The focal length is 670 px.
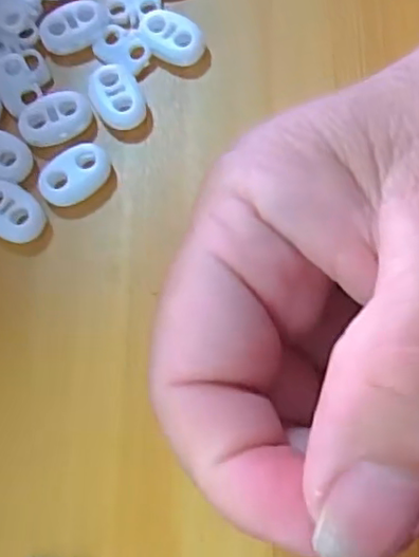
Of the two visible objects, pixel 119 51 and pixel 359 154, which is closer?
pixel 359 154

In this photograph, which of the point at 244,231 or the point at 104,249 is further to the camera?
the point at 104,249

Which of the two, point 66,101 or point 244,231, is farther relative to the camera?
point 66,101

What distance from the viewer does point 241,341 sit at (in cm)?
11.0

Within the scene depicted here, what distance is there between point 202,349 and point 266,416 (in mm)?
16

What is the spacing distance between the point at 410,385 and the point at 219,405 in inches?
1.33

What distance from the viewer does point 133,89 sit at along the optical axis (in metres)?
0.206

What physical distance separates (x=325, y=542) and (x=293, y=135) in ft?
0.215

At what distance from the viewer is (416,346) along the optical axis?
0.089 metres

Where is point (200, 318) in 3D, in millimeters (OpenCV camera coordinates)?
(-1, 7, 110)

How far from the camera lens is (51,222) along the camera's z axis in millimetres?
200

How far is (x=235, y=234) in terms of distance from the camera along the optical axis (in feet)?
0.367

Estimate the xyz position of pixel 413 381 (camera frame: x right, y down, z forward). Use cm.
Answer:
(2.7, 1.4, 8.8)

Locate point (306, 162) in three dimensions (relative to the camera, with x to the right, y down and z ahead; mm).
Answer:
(16, -20, 112)

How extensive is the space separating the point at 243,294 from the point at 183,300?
0.010 m

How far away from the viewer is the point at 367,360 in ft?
0.301

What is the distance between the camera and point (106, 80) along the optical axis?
20.6 centimetres

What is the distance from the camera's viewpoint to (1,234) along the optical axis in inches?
7.76

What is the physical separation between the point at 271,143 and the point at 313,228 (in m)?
0.017

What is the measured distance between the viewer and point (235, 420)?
0.357 feet

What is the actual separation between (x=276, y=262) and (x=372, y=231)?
0.017 metres
